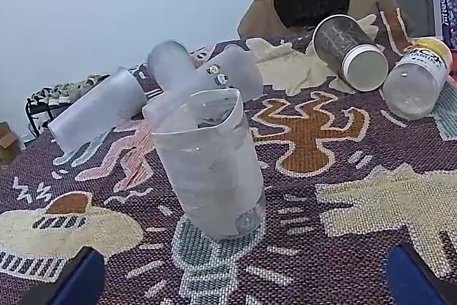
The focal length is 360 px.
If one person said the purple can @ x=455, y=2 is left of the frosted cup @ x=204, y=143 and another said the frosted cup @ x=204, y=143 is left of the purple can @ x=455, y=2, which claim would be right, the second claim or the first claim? the second claim
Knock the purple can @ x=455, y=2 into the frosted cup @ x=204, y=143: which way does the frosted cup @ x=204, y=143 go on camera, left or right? left
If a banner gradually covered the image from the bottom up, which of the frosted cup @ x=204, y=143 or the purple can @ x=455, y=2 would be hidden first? the frosted cup
